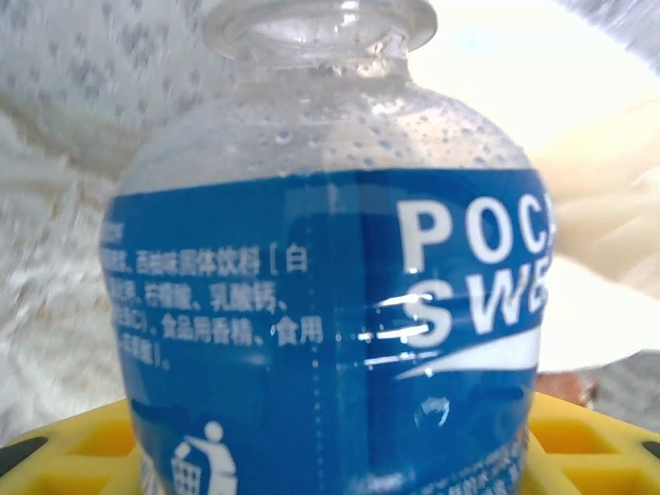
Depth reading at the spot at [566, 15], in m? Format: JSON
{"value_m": 0.305}

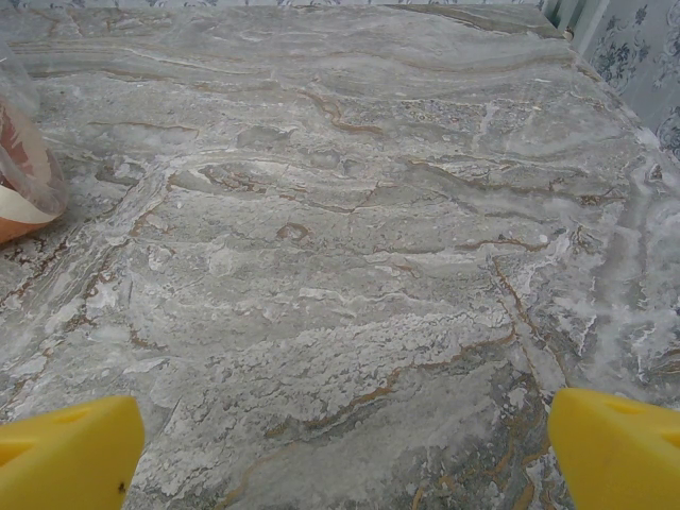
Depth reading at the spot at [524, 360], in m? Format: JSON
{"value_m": 0.165}

